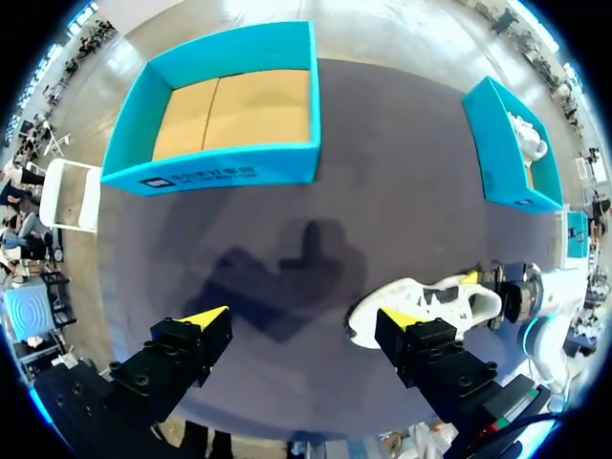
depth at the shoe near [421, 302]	27.2 cm
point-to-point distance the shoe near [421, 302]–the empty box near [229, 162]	34.3 cm
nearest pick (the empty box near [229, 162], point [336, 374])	the empty box near [229, 162]
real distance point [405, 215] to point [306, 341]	29.1 cm
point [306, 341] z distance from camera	33.0 cm
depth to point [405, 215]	33.4 cm
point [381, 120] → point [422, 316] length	36.4 cm
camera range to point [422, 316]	25.6 cm
